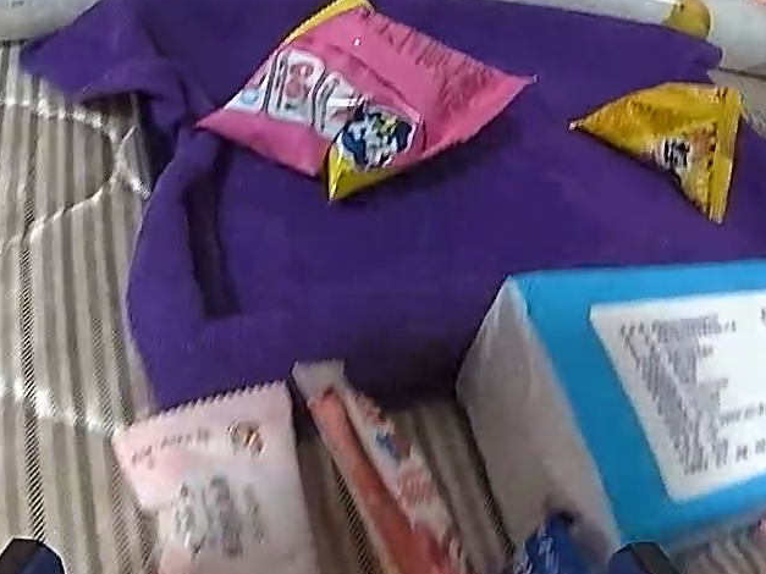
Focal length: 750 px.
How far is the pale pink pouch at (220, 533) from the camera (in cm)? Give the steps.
True span ≈ 4.3 cm
Opposite edges: (157, 547), (309, 515)
Apparent span = √((309 - 157)² + (547 - 515)²) = 155 px
Distance from the camera = focal length · true span / apparent span = 750 · 4.3 / 155 = 20.8 cm
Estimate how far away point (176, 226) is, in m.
0.23
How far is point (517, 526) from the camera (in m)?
0.23
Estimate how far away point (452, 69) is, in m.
0.29
